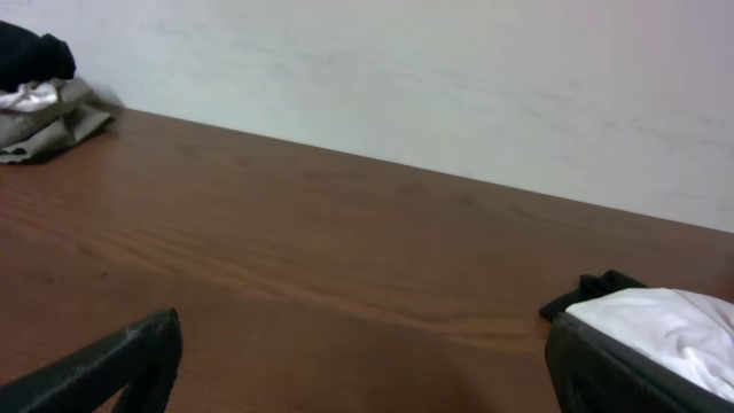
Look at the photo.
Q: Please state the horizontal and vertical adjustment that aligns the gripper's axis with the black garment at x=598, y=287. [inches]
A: 9.1 inches right and 6.2 inches down
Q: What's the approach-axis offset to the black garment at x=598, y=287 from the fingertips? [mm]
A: 231 millimetres
